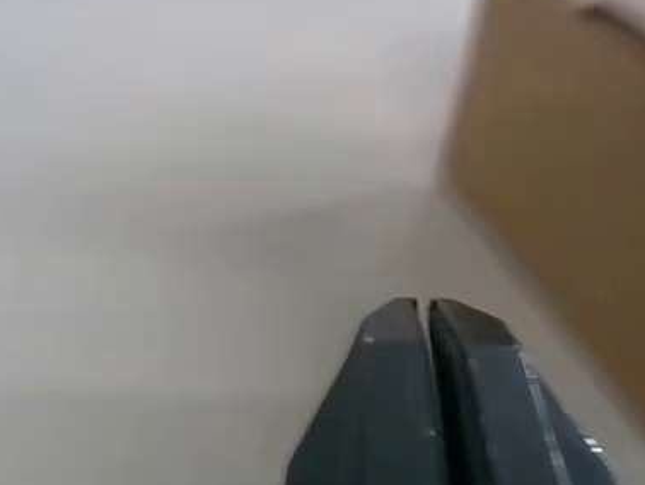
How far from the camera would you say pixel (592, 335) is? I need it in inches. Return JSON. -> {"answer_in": 4.4}
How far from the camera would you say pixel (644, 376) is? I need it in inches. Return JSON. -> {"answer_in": 4.0}
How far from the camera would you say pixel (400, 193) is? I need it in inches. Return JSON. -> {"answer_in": 5.5}
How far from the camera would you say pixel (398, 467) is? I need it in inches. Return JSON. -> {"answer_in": 2.2}
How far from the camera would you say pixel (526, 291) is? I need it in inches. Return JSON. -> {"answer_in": 4.9}
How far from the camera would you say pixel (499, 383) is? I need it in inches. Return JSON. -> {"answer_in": 2.1}
